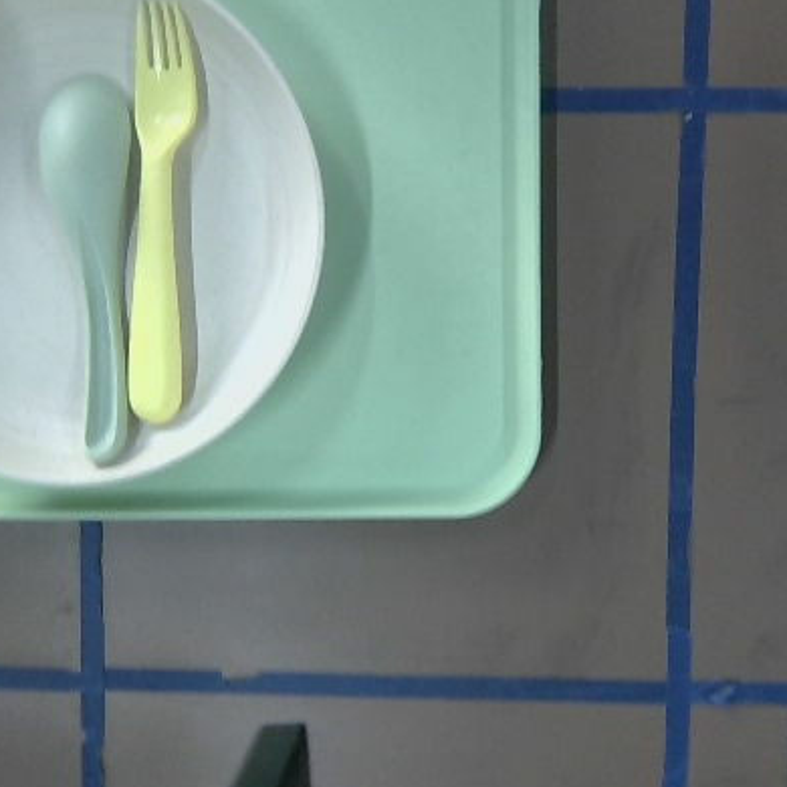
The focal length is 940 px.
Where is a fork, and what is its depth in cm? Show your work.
Location: (164, 45)
Edges: (157, 422), (168, 3)
Apparent size = √((168 - 157)² + (422 - 3)²) = 419 px
Real size ≈ 16.0 cm
Depth = focal length · real size / apparent size = 940 · 16.0 / 419 = 35.9 cm
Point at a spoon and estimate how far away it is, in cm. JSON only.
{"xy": [83, 140], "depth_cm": 35.9}
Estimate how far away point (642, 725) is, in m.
0.392
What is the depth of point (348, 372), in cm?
38.2
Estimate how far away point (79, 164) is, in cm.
35.9
